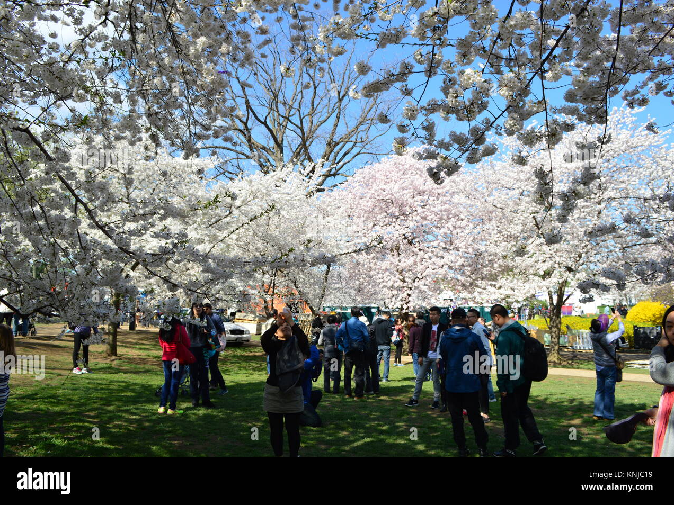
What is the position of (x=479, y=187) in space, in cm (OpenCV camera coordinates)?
(679, -310, 2295)

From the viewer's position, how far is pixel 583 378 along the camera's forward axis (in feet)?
45.0

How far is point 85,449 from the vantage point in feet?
18.7

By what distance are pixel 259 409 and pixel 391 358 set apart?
11797mm

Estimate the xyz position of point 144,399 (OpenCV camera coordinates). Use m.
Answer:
(-3.66, 2.80, 9.13)

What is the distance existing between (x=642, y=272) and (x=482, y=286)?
43.9 ft

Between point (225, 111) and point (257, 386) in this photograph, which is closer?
point (225, 111)

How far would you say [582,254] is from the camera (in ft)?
56.4

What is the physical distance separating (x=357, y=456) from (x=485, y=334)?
192 inches

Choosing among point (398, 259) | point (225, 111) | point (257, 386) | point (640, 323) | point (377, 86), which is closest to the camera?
point (377, 86)

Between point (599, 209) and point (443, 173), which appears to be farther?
point (599, 209)

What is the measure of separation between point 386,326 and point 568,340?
635 inches

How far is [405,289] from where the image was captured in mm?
21576

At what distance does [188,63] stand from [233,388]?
24.4 ft

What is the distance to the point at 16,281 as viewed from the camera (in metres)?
5.42

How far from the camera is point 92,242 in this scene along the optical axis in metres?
5.58

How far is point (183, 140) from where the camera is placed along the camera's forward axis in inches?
242

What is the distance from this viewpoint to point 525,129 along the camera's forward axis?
4.97 metres

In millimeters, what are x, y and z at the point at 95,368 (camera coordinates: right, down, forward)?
(-6384, 3056, 12644)

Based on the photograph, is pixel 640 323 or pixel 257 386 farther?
pixel 640 323

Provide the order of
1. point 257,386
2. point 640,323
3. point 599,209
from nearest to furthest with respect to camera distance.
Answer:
point 257,386
point 599,209
point 640,323

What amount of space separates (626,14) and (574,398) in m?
7.73

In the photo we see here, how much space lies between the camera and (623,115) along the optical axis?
18.8 m
